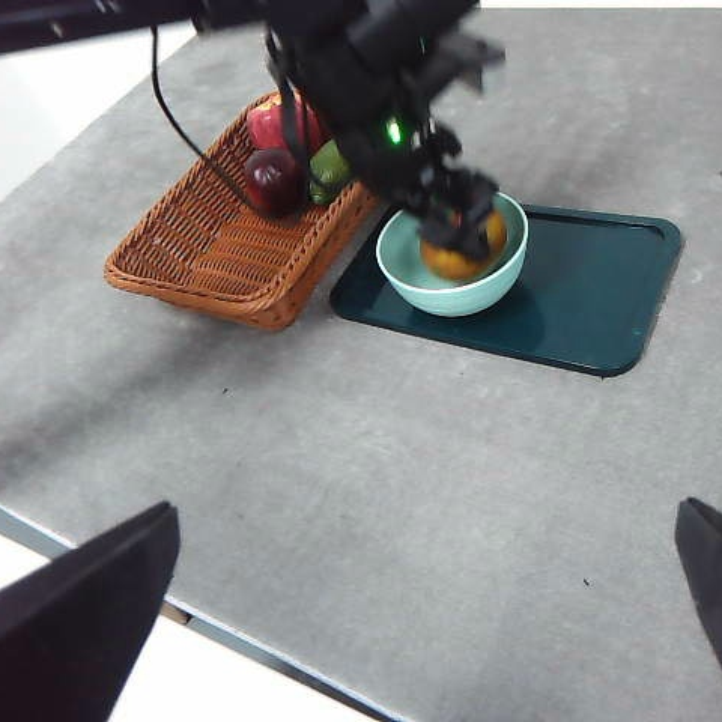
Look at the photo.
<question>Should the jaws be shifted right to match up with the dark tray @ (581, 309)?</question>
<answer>yep</answer>
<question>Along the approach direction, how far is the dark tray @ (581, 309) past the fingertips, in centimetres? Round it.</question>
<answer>approx. 40 cm</answer>
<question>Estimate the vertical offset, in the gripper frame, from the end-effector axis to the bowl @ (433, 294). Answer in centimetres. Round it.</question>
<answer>6 cm down</answer>
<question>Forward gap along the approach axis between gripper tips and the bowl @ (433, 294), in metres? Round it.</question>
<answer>approx. 0.38 m</answer>
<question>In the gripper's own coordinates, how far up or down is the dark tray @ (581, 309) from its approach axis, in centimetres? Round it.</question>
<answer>8 cm down</answer>
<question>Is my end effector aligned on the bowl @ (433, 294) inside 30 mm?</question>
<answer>nope</answer>
